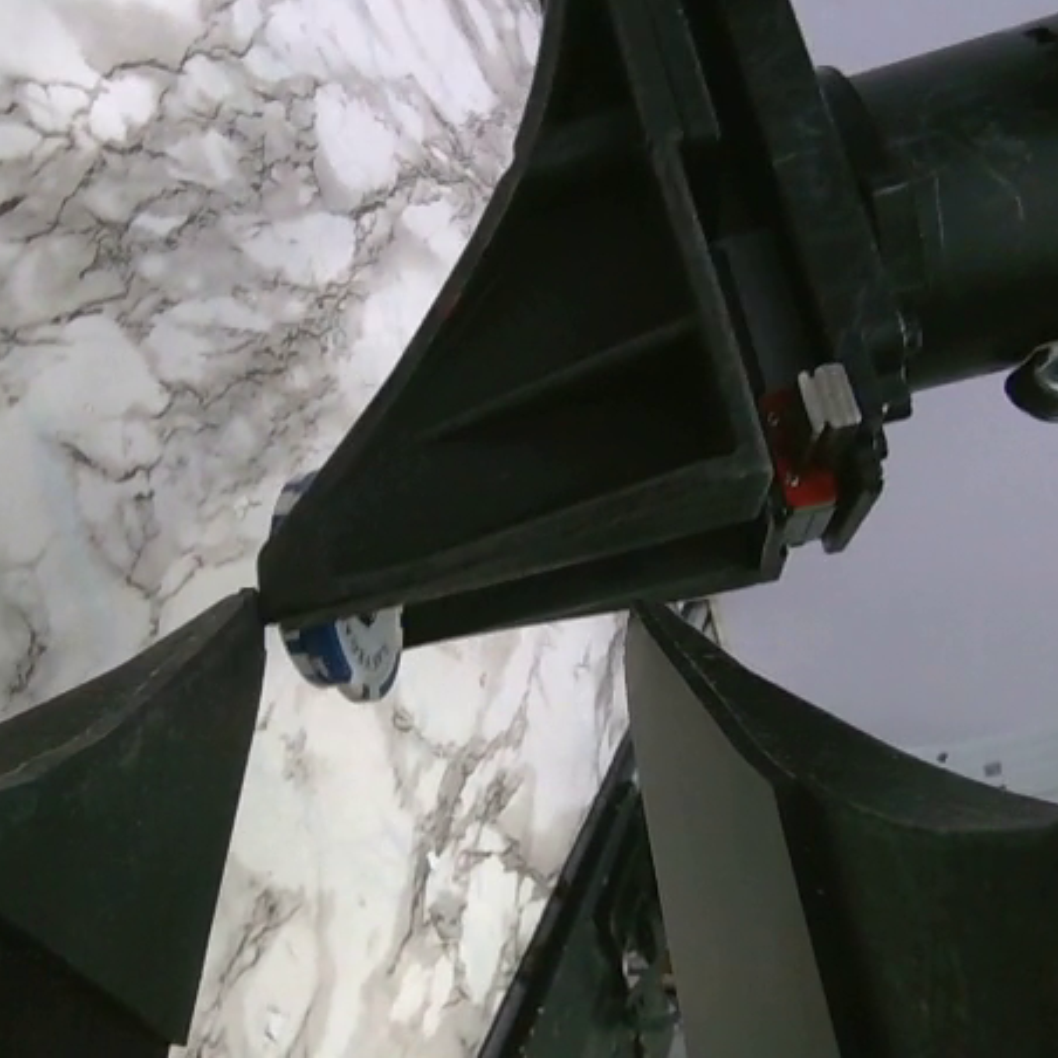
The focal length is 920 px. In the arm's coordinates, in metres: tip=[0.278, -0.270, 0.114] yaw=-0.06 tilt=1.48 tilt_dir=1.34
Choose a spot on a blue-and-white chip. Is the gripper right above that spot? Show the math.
Blue-and-white chip: at (349, 654)
Going straight down, the gripper lands at: (350, 641)
Error right in the image ≈ 0.000 m
Error up in the image ≈ -0.003 m
Image right, in the arm's axes = (cos(yaw), sin(yaw)) = (cos(-0.06), sin(-0.06)) = (0.998, -0.060)
Image up, in the arm's axes = (-sin(yaw), cos(yaw)) = (0.060, 0.998)
Move = error right · image right + error up · image up = 0.000 · (0.998, -0.060) + (-0.003) · (0.060, 0.998) = (0.000, -0.003) m
Goal = tip + move = (0.278, -0.270) + (0.000, -0.003) = (0.278, -0.273) m
Length of the move = √(0.000² + (-0.003)²) = 0.003 m
Lined up (within 0.02 m)? 0.003 < 0.02, so yes
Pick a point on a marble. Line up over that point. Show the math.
Marble: at (99, 214)
Going straight down, the gripper lands at: (350, 641)
Error right in the image ≈ -0.015 m
Error up in the image ≈ 0.125 m
Image right, in the arm's axes = (cos(yaw), sin(yaw)) = (cos(-0.06), sin(-0.06)) = (0.998, -0.060)
Image up, in the arm's axes = (-sin(yaw), cos(yaw)) = (0.060, 0.998)
Move = error right · image right + error up · image up = -0.015 · (0.998, -0.060) + 0.125 · (0.060, 0.998) = (-0.007, 0.126) m
Goal = tip + move = (0.278, -0.270) + (-0.007, 0.126) = (0.271, -0.144) m
Length of the move = √((-0.007)² + 0.126²) = 0.126 m
Lined up already (within 0.02 m)? 0.126 ≥ 0.02, so no
